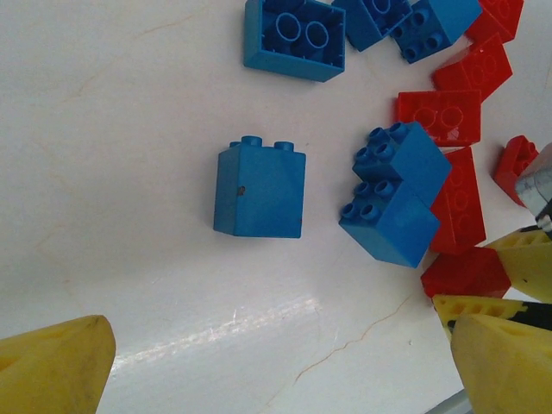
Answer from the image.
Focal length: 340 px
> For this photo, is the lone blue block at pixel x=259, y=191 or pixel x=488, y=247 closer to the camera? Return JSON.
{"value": "lone blue block at pixel x=259, y=191"}
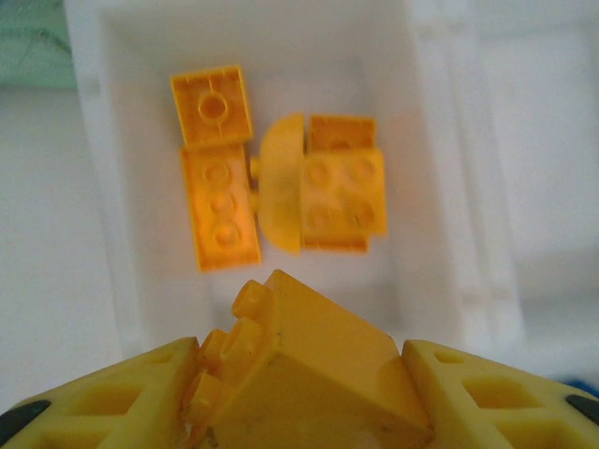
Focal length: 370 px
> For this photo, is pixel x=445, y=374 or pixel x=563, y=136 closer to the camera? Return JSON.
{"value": "pixel x=445, y=374"}
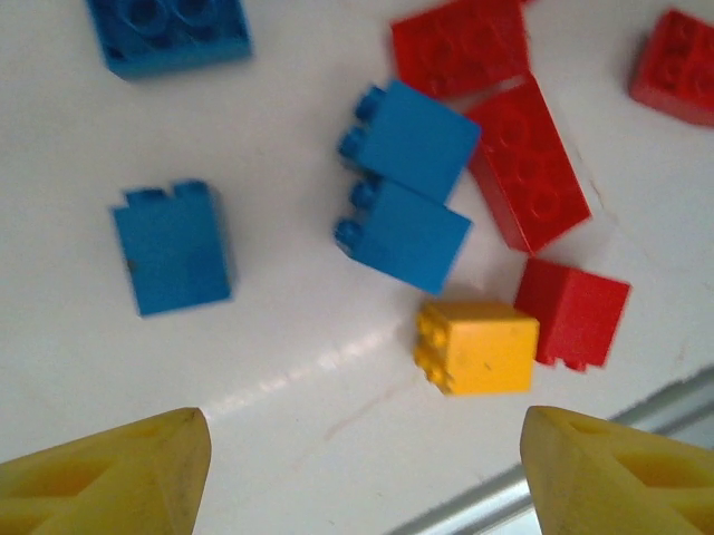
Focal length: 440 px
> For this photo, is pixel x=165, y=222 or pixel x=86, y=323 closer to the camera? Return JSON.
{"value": "pixel x=165, y=222"}
